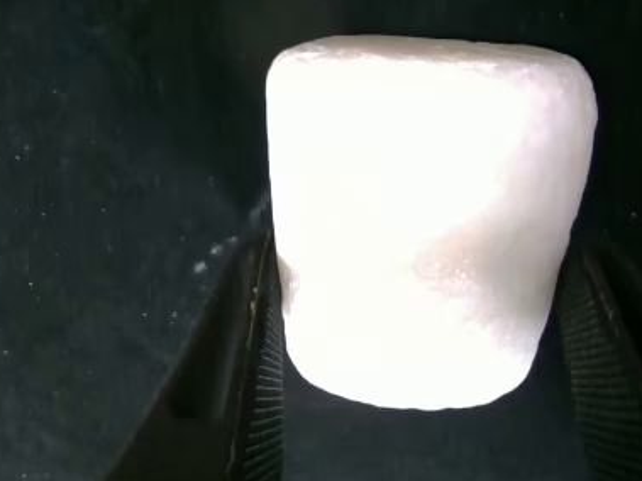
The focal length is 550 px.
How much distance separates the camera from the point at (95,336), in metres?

Roughly 0.162 metres from the viewpoint.

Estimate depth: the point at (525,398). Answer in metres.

0.159 metres or so.

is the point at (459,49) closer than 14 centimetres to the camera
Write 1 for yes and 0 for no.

1

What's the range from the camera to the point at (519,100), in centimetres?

Around 9.5 centimetres.

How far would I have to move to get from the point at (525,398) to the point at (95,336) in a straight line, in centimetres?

About 12.8 centimetres, straight-line.

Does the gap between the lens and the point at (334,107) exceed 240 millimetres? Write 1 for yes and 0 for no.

0

